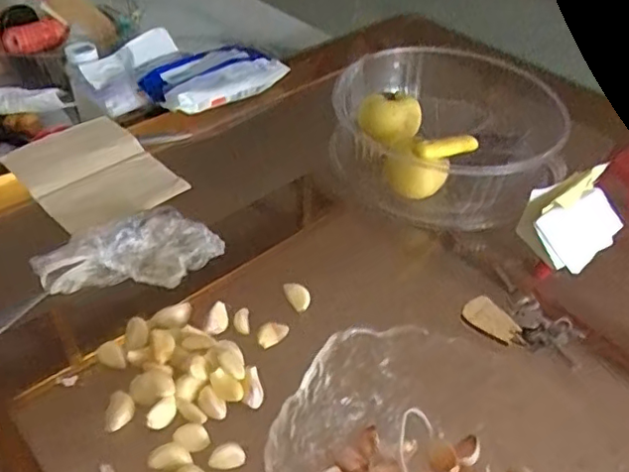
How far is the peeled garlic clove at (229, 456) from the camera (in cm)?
38.9
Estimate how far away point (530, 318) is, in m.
0.48
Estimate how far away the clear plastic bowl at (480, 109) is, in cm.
64.2
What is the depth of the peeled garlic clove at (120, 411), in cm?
41.8
